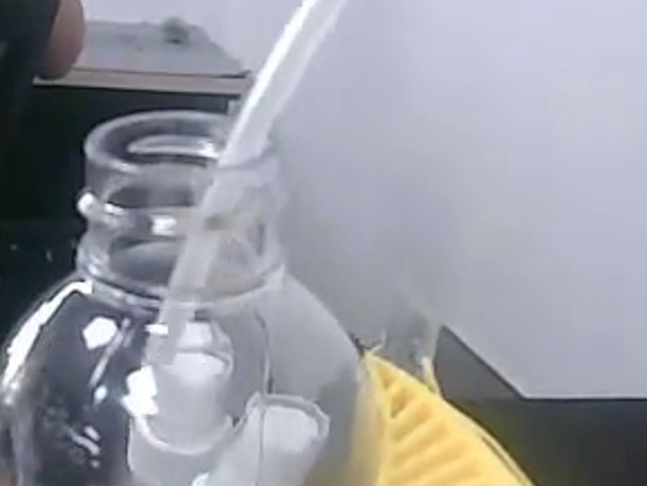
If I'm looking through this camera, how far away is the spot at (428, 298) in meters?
about 1.59 metres
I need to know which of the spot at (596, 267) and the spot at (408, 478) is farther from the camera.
the spot at (596, 267)
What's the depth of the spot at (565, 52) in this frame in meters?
about 1.29 metres
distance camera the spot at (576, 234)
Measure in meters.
about 1.27 metres
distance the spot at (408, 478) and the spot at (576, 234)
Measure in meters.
about 1.19 metres
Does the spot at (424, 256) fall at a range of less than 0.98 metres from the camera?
no
